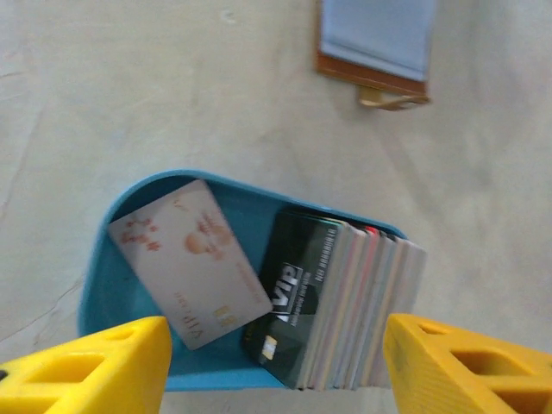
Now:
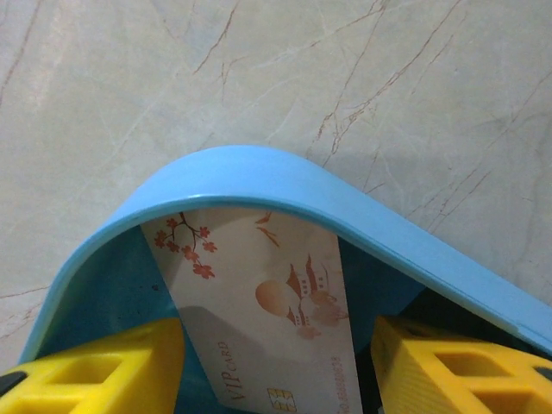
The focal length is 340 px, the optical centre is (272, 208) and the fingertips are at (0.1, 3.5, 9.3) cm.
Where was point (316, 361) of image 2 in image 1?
[229, 272]
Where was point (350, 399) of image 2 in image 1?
[257, 288]
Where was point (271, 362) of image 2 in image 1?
[208, 289]
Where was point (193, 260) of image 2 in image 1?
[146, 242]
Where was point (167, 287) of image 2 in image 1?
[134, 270]
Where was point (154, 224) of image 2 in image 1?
[119, 230]
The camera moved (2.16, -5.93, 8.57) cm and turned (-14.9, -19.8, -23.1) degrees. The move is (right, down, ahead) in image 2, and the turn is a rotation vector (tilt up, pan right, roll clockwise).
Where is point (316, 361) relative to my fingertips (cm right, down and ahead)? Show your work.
In image 1: (229, 272)
Lens distortion: small
With the camera's turn undone = (229, 272) rotated by (14.9, 19.8, 23.1) degrees = (341, 186)
Disparity in y = 186 - 361 = -175 px
Pixels from centre = 186 - 208 = -22 px
Depth = (focal length * move down - pixels from centre * move ahead) / disparity = (340 * (-5.93) - (-22) * 8.57) / (-175) = (-2016.2 - (-188.54)) / (-175) = -1827.66 / (-175) = 10.4 cm
Right of the camera = (x - centre x) * depth / focal length = (316 - 272) * 10.4 / 340 = 1.3 cm
Down from the camera = (y - centre y) * depth / focal length = (361 - 208) * 10.4 / 340 = 4.7 cm
Offset = (right, down, depth) - fingertips = (1.3, 4.7, 10.4) - (0.1, 3.5, 9.3) = (1.2, 1.2, 1.1) cm
Would closing now pinch that exact spot? maybe
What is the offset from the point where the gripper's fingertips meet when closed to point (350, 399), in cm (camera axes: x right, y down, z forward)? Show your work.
In image 1: (257, 288)
Lens distortion: small
With the camera's turn undone = (257, 288) rotated by (14.9, 19.8, 23.1) degrees = (361, 212)
Disparity in y = 212 - 399 = -187 px
Pixels from centre = 212 - 208 = 4 px
Depth = (focal length * move down - pixels from centre * move ahead) / disparity = (340 * (-5.93) - 4 * 8.57) / (-187) = (-2016.2 - 34.28) / (-187) = -2050.48 / (-187) = 11.0 cm
Right of the camera = (x - centre x) * depth / focal length = (350 - 272) * 11.0 / 340 = 2.5 cm
Down from the camera = (y - centre y) * depth / focal length = (399 - 208) * 11.0 / 340 = 6.2 cm
Offset = (right, down, depth) - fingertips = (2.5, 6.2, 11.0) - (0.1, 3.5, 9.3) = (2.4, 2.7, 1.7) cm
Would closing now pinch that exact spot? no
